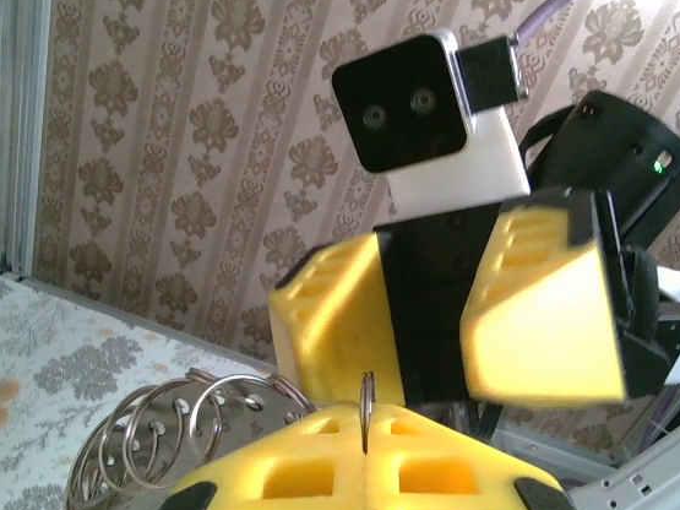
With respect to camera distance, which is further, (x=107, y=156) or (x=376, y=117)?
(x=107, y=156)

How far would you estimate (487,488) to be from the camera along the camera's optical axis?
61 millimetres

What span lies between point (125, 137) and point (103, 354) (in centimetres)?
29.3

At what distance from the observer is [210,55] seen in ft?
1.985

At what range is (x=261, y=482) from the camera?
2.70 inches

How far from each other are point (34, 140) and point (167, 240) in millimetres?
224

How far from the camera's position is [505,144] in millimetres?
161

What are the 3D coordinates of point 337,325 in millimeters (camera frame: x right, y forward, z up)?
(-1, 121, -18)

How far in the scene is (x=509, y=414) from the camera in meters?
0.750

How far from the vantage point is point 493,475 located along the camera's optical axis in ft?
0.210

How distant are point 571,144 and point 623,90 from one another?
0.437m

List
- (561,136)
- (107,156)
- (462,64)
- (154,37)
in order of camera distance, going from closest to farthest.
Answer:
(462,64), (561,136), (154,37), (107,156)

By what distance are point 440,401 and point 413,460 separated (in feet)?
0.334

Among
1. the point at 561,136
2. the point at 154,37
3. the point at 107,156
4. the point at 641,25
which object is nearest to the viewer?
the point at 561,136

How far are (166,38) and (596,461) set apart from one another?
0.878m

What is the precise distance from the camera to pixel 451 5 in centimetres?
54.7

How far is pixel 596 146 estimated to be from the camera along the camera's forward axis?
0.682 feet

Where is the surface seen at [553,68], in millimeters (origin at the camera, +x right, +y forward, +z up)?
(255, 558, 224)

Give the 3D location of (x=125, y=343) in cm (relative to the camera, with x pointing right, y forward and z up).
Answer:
(-28.7, 64.8, -11.9)

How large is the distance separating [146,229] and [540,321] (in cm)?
70.4

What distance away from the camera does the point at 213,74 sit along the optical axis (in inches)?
24.14

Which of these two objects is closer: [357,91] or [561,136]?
[357,91]
